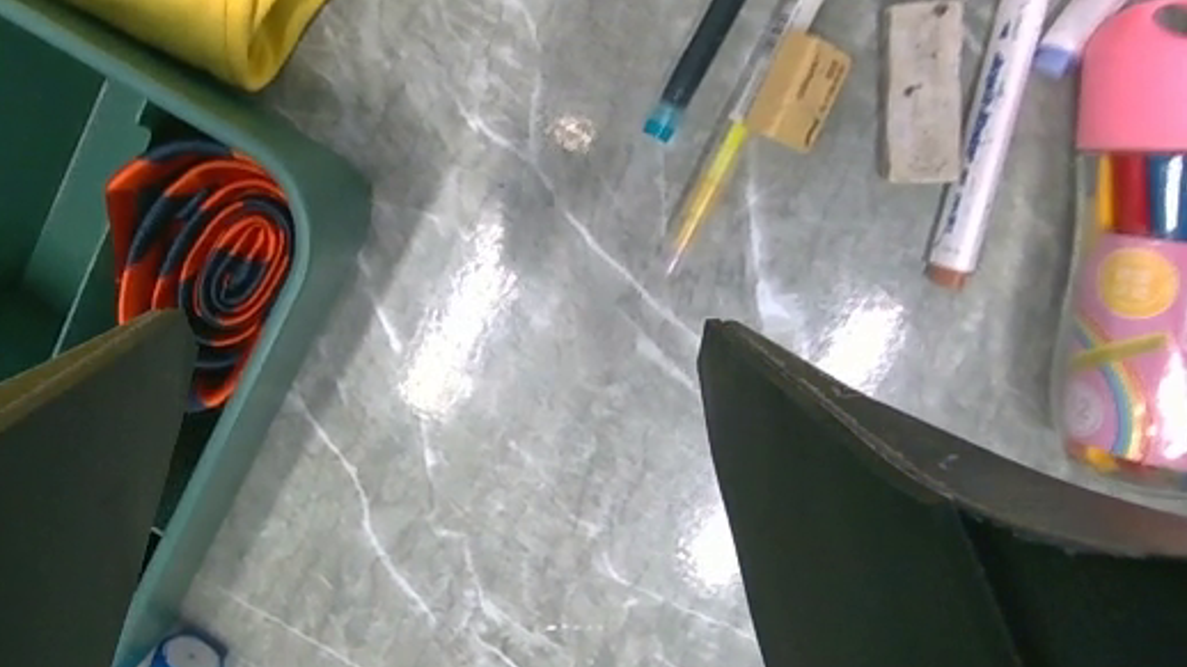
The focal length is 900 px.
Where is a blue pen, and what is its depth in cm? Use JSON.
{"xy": [1176, 173], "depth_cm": 23.4}
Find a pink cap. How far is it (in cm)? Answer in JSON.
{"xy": [1151, 58], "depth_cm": 23.4}
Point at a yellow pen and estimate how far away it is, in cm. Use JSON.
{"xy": [805, 1], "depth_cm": 27.6}
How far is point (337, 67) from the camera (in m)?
0.315
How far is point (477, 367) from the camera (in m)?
0.319
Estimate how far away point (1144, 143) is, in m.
0.236
